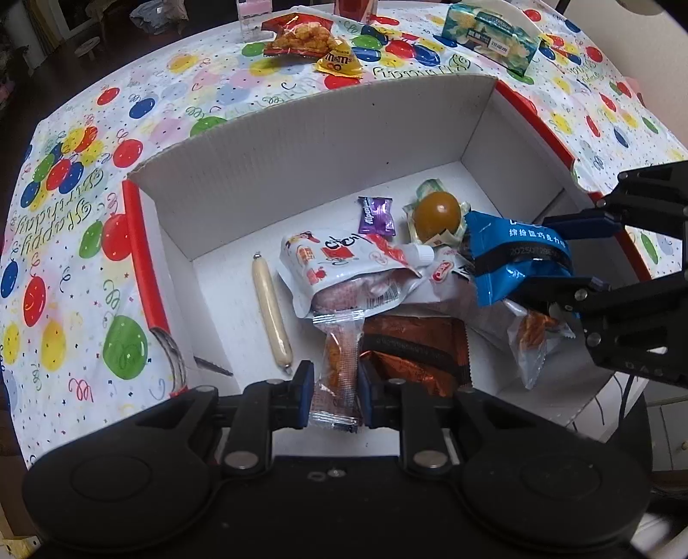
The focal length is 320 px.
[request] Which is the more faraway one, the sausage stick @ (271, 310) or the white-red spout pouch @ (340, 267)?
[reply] sausage stick
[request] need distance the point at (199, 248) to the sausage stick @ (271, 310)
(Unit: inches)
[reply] 3.0
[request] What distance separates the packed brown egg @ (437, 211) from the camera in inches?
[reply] 9.3
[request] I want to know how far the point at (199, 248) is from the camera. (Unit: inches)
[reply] 9.2
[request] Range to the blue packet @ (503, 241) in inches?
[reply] 6.7
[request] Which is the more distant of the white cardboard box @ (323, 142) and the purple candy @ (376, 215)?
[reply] purple candy
